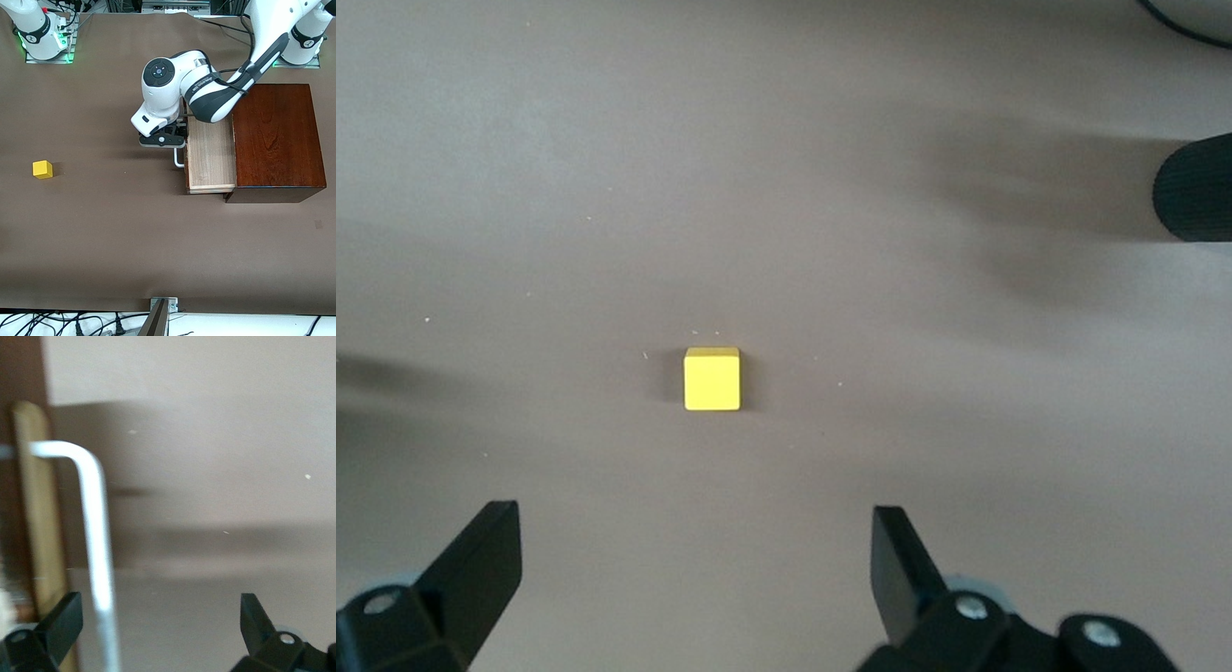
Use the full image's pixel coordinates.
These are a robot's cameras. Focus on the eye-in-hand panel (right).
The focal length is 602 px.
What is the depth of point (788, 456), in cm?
59.8
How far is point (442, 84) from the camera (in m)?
0.565
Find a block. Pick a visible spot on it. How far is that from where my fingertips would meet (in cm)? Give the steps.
Where the fingertips would meet: pixel (702, 520), depth ≈ 16.4 cm
Block: pixel (712, 380), depth ≈ 54.1 cm
Ahead = object depth - fingertip depth = 54.1 - 16.4 = 37.7 cm
Right of the fingertips ≈ -1.6 cm
Down from the fingertips ≈ 1.1 cm
Straight-line distance = sqrt(ahead^2 + right^2 + down^2) = sqrt(37.7^2 + (-1.6)^2 + 1.1^2) = 37.7 cm
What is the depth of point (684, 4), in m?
0.553
